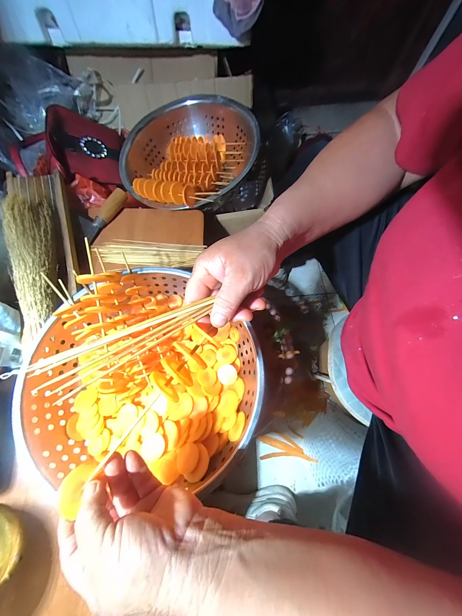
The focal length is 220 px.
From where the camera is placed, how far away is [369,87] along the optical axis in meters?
1.071

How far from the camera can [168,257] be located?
1.572ft

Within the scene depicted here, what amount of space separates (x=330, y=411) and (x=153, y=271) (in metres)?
0.571

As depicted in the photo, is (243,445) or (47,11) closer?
(243,445)

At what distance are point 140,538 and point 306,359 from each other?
0.570 metres

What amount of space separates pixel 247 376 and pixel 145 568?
0.765 feet

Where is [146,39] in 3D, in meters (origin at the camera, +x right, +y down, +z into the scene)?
(-0.183, -0.581, 0.474)

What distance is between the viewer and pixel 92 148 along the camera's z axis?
1.796ft

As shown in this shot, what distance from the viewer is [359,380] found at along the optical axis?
32.6 centimetres

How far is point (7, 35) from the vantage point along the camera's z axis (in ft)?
1.557

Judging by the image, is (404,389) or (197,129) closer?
(404,389)

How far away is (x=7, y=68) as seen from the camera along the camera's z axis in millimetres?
474

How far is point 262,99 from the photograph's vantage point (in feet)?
3.057

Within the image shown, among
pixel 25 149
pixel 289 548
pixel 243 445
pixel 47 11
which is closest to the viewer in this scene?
pixel 289 548

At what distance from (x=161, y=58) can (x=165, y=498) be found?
918 millimetres

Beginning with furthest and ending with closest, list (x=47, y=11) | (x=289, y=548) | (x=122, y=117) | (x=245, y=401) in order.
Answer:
1. (x=122, y=117)
2. (x=47, y=11)
3. (x=245, y=401)
4. (x=289, y=548)

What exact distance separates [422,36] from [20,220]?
1676 mm

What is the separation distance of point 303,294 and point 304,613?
70.3cm

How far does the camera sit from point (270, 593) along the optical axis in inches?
5.64

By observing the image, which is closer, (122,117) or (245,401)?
(245,401)

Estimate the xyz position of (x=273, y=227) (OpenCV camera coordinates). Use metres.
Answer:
(0.042, -0.079, 0.214)

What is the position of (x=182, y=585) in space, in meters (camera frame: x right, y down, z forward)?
(-0.032, 0.183, 0.144)

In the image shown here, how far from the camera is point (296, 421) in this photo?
61.6cm
